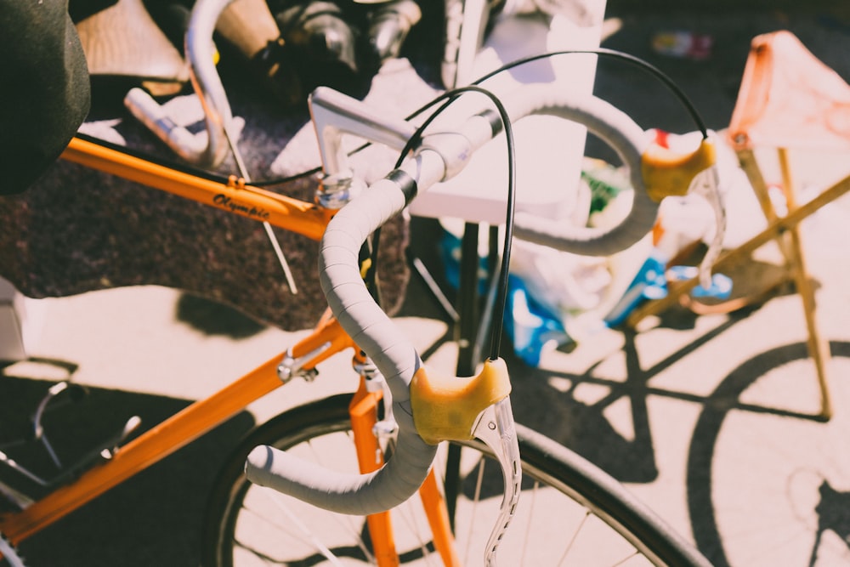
Prompt: Say the depth of the orange bicycle frame at x=204, y=188.
Response: 100.9 centimeters

Prompt: Compute the depth of the brake lever at x=716, y=201 in camera coordinates.
Response: 89.6 centimeters

